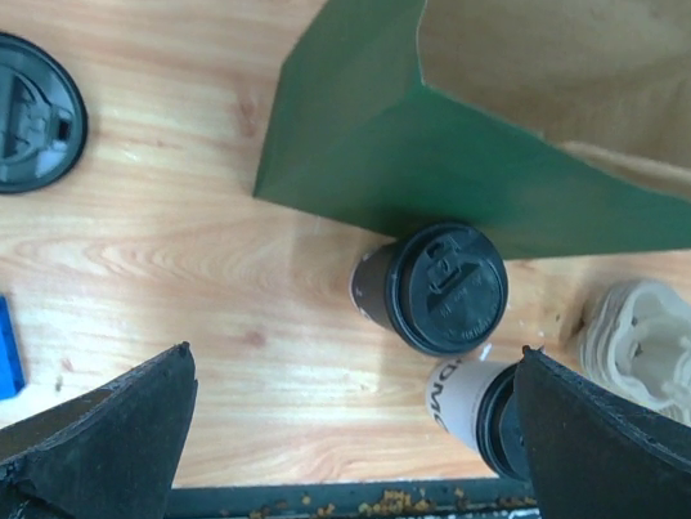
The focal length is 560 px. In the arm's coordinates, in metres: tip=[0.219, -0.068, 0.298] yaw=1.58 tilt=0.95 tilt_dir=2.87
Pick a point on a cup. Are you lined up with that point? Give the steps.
Cup: pixel (431, 281)
Spot straight below the gripper: (214, 316)
Gap right in the picture ≈ 0.120 m
Gap up in the picture ≈ 0.026 m
Picture right, in the arm's axes = (cos(yaw), sin(yaw)) = (cos(1.58), sin(1.58)) = (-0.009, 1.000)
Picture up, in the arm's axes = (-sin(yaw), cos(yaw)) = (-1.000, -0.009)
Move = gap right × picture right + gap up × picture up = 0.120 × (-0.009, 1.000) + 0.026 × (-1.000, -0.009) = (-0.027, 0.120) m
Goal = tip + move = (0.219, -0.068) + (-0.027, 0.120) = (0.192, 0.052) m
Distance to move = √((-0.027)² + 0.120²) = 0.123 m
Lined up (within 0.02 m)? 0.123 ≥ 0.02, so no
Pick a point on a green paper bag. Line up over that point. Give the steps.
Green paper bag: pixel (451, 75)
Spot straight below the gripper: (214, 316)
Gap right in the picture ≈ 0.150 m
Gap up in the picture ≈ 0.174 m
Picture right, in the arm's axes = (cos(yaw), sin(yaw)) = (cos(1.58), sin(1.58)) = (-0.009, 1.000)
Picture up, in the arm's axes = (-sin(yaw), cos(yaw)) = (-1.000, -0.009)
Move = gap right × picture right + gap up × picture up = 0.150 × (-0.009, 1.000) + 0.174 × (-1.000, -0.009) = (-0.175, 0.148) m
Goal = tip + move = (0.219, -0.068) + (-0.175, 0.148) = (0.044, 0.080) m
Distance to move = √((-0.175)² + 0.148²) = 0.229 m
Lined up before the move (within 0.02 m)? 0.229 ≥ 0.02, so no
